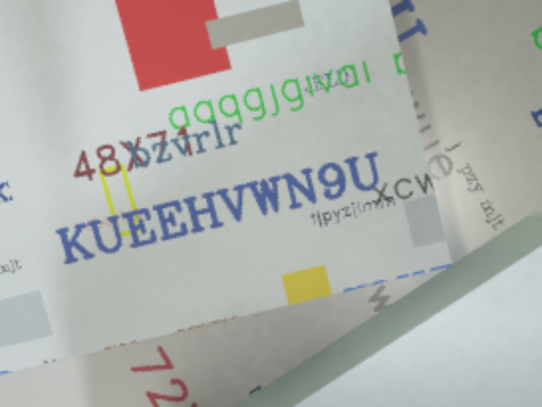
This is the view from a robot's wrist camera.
Operator: distance camera the book located at [80, 62]
Answer in m.
Robot: 0.194 m
Operator: How far is the book located at [80, 62] located from the spot at [185, 26] in m?
Robot: 0.024 m
Operator: In this picture, how far from the camera is the spot at [183, 12] in m?
Robot: 0.190 m
